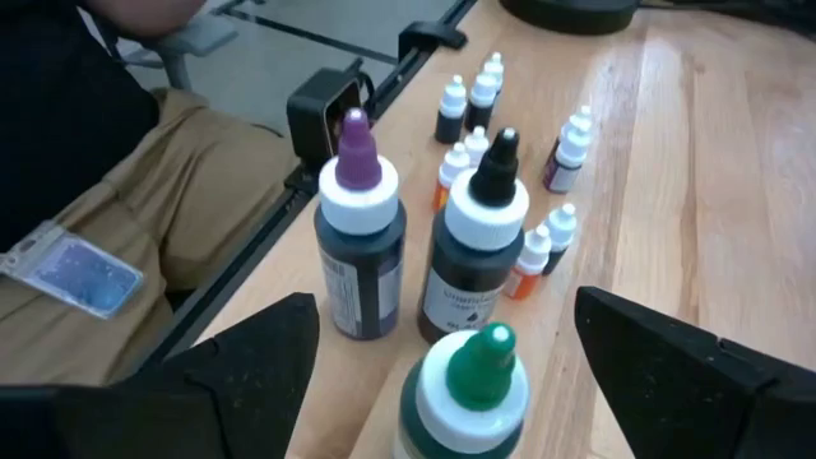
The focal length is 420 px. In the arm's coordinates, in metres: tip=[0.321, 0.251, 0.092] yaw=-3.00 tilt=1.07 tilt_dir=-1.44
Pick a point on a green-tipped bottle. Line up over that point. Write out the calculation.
Green-tipped bottle: at (466, 384)
Where the gripper would land: (429, 419)
Error right in the image ≈ 0.002 m
Error up in the image ≈ -0.023 m, after correcting for the viewing angle (in raw pixels, the point is above the landing spot)
Image right, in the arm's axes = (cos(yaw), sin(yaw)) = (cos(-3.00), sin(-3.00)) = (-0.990, -0.141)
Image up, in the arm's axes = (-sin(yaw), cos(yaw)) = (0.141, -0.990)
Move = error right × image right + error up × image up = 0.002 × (-0.990, -0.141) + (-0.023) × (0.141, -0.990) = (-0.005, 0.022) m
New position = tip + move = (0.321, 0.251) + (-0.005, 0.022) = (0.316, 0.273) m
Distance to move = √((-0.005)² + 0.022²) = 0.023 m
Lined up to begin with (within 0.02 m)? 0.023 ≥ 0.02, so no
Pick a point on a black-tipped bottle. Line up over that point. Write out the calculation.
Black-tipped bottle: at (478, 242)
Where the gripper would land: (429, 419)
Error right in the image ≈ 0.013 m
Error up in the image ≈ 0.033 m
Image right, in the arm's axes = (cos(yaw), sin(yaw)) = (cos(-3.00), sin(-3.00)) = (-0.990, -0.141)
Image up, in the arm's axes = (-sin(yaw), cos(yaw)) = (0.141, -0.990)
Move = error right × image right + error up × image up = 0.013 × (-0.990, -0.141) + 0.033 × (0.141, -0.990) = (-0.008, -0.035) m
New position = tip + move = (0.321, 0.251) + (-0.008, -0.035) = (0.313, 0.216) m
Distance to move = √((-0.008)² + (-0.035)²) = 0.036 m
Lined up to begin with (within 0.02 m)? 0.036 ≥ 0.02, so no
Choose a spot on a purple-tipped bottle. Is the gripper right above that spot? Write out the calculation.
Purple-tipped bottle: at (358, 242)
Where the gripper would land: (429, 419)
Error right in the image ≈ -0.029 m
Error up in the image ≈ 0.036 m
Image right, in the arm's axes = (cos(yaw), sin(yaw)) = (cos(-3.00), sin(-3.00)) = (-0.990, -0.141)
Image up, in the arm's axes = (-sin(yaw), cos(yaw)) = (0.141, -0.990)
Move = error right × image right + error up × image up = -0.029 × (-0.990, -0.141) + 0.036 × (0.141, -0.990) = (0.034, -0.032) m
New position = tip + move = (0.321, 0.251) + (0.034, -0.032) = (0.355, 0.219) m
Distance to move = √(0.034² + (-0.032)²) = 0.047 m
Lined up (within 0.02 m)? 0.047 ≥ 0.02, so no
